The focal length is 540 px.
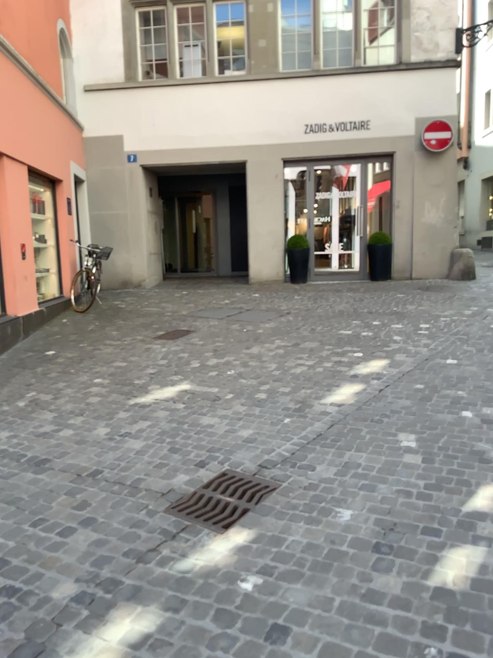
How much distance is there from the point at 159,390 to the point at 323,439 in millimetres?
1646

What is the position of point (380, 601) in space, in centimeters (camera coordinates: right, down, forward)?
(47, 98, 195)

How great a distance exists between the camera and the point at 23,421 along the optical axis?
13.2ft

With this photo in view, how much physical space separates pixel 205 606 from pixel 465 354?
374cm

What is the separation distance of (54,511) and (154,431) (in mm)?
1034

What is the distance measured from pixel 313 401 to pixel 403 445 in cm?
97

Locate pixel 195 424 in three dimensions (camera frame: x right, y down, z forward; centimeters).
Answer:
(-36, 67, 378)

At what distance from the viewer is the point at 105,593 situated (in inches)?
82.0

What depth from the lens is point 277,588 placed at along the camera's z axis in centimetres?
205

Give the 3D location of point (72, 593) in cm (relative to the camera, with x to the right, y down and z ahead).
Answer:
(-67, 102, 209)

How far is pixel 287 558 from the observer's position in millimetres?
2246

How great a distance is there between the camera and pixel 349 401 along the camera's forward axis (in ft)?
13.4

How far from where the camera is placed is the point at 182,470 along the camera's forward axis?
10.2 feet

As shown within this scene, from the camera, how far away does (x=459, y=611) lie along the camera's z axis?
6.14ft

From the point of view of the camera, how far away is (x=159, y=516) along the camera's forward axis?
8.66 feet

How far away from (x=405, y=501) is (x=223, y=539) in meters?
0.90

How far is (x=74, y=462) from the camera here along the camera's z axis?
10.7 feet

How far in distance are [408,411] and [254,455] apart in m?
1.21
